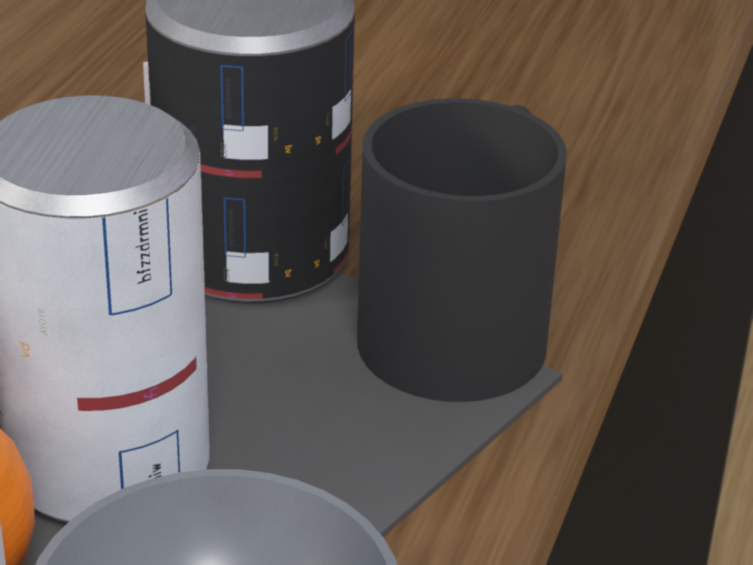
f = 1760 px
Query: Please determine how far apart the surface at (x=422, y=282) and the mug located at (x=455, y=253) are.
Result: roughly 0.017 meters
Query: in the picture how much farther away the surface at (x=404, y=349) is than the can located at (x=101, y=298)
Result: The surface at (x=404, y=349) is farther by 0.104 meters.
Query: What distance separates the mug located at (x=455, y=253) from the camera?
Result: I'd estimate 0.577 meters.
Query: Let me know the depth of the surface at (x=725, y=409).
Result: 1.306 meters, roughly.
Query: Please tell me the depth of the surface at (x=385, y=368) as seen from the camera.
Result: Somewhere near 0.616 meters.
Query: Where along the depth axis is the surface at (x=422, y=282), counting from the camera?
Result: It's 0.586 meters away.
